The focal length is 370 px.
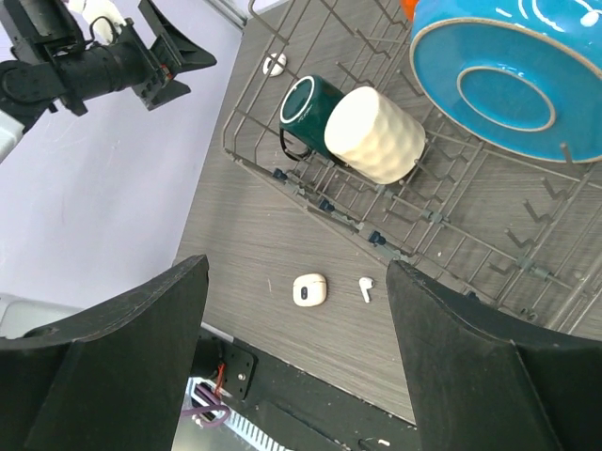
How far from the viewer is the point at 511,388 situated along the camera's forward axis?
0.062 meters

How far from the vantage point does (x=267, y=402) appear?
1.747 ft

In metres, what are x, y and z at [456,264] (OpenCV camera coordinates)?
(0.174, 0.045, 0.414)

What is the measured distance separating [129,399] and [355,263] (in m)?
0.431

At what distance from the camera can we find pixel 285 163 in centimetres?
65.3

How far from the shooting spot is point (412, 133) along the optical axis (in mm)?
410

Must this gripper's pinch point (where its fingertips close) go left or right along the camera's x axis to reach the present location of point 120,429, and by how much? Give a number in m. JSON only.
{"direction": "left", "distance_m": 0.038}

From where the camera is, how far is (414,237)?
45.7cm

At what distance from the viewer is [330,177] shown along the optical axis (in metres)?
0.545

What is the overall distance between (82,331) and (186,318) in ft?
0.167

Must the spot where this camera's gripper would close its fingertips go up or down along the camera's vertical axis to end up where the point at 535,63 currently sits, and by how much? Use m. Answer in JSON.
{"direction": "up", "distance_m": 0.120}

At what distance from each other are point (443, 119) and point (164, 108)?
648mm

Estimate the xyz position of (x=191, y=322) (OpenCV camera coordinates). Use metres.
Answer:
(-0.040, 0.035, 0.131)

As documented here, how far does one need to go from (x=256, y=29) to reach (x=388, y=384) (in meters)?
0.794

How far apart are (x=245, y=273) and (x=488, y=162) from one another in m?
0.414

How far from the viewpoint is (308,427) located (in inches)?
18.74

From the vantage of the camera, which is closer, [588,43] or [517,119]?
[588,43]

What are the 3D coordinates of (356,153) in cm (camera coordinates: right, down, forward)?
(5.8, -7.8, 40.2)

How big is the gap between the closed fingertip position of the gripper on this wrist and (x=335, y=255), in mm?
382

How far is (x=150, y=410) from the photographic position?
9.7 cm

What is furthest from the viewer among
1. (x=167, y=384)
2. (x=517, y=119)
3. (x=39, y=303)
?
(x=39, y=303)

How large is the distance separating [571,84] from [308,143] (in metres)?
0.321

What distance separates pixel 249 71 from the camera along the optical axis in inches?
32.13

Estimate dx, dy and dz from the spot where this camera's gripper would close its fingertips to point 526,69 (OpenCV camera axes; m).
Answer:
(0.152, -0.121, 0.093)

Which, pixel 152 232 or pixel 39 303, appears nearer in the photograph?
pixel 39 303

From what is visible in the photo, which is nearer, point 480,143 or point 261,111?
point 480,143

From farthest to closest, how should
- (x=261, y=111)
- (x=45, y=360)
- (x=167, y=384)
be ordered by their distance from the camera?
(x=261, y=111), (x=167, y=384), (x=45, y=360)
